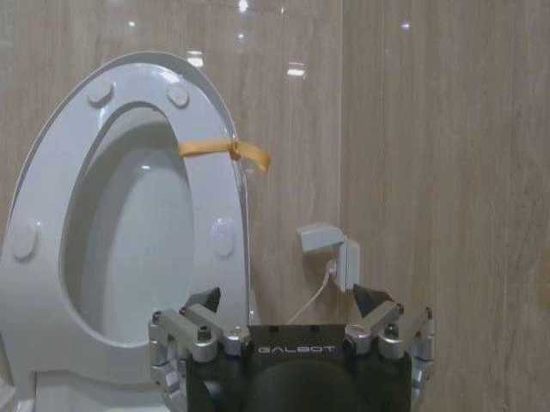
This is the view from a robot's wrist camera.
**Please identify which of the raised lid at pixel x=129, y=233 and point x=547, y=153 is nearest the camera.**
point x=547, y=153

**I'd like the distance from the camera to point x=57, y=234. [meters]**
0.410 m

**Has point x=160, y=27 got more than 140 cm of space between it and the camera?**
no

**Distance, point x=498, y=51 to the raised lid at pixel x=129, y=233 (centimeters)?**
59.7 cm

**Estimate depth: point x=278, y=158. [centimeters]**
79.0 cm

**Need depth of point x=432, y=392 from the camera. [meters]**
0.463 m

